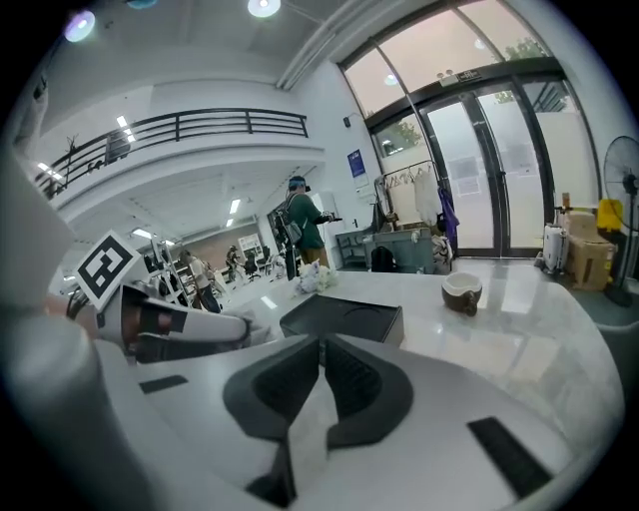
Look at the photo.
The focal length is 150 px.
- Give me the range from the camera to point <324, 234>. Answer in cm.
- 297.9 cm
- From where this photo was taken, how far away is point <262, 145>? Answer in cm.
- 208.8 cm
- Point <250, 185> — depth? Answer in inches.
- 138.2 in
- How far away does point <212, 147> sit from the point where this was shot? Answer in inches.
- 64.2 in
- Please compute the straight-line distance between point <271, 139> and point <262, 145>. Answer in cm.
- 21.1 cm
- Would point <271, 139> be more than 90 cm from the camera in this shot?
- yes
